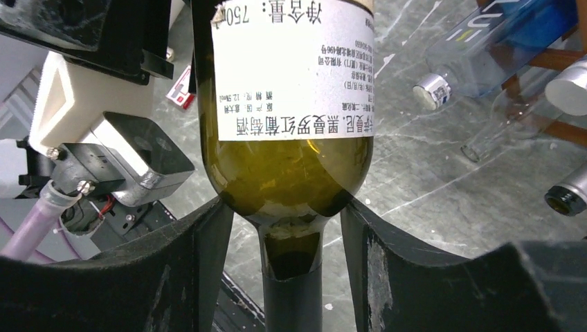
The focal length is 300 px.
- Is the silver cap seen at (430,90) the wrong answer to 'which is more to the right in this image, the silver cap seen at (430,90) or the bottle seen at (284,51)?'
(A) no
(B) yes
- A
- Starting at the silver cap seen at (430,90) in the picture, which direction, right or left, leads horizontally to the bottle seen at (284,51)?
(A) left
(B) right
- A
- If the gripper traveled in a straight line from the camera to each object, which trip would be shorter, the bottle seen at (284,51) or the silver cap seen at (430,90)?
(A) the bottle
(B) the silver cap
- A
